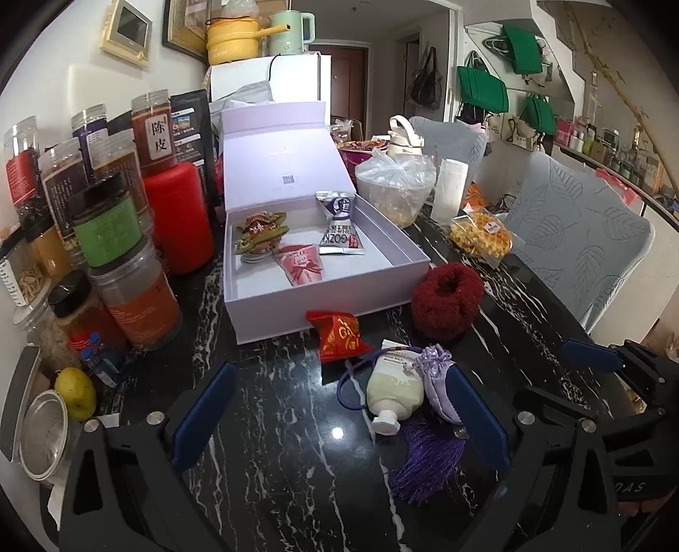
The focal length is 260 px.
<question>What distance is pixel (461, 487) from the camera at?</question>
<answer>143mm</answer>
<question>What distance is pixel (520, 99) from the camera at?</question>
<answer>1467mm</answer>
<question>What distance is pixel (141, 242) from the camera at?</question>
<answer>203mm</answer>
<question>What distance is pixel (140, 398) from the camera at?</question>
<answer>189mm</answer>
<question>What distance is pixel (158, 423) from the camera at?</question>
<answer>60mm</answer>
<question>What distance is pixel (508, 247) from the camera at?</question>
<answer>354mm</answer>
